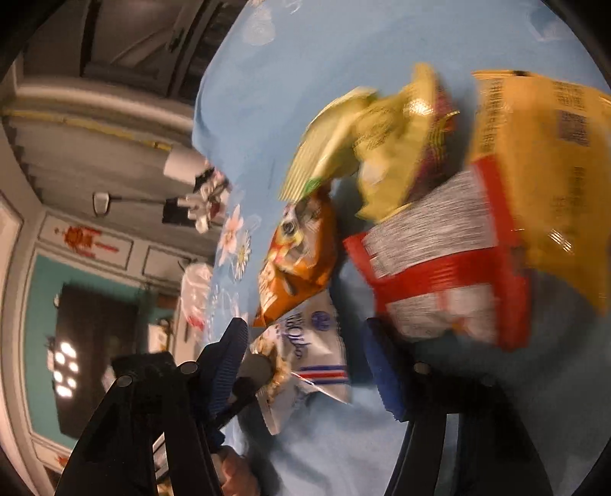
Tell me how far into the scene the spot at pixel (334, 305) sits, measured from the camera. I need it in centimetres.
14.0 cm from the camera.
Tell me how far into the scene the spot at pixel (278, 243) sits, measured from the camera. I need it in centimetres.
14.2 cm from the camera.
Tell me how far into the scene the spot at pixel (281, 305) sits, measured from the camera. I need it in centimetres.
13.6 cm from the camera.
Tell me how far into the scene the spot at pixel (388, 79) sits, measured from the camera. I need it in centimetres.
14.6 cm from the camera.
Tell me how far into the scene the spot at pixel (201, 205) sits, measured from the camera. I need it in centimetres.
58.1 cm from the camera.
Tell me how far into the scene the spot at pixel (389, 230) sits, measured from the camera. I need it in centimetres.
8.8 cm from the camera.
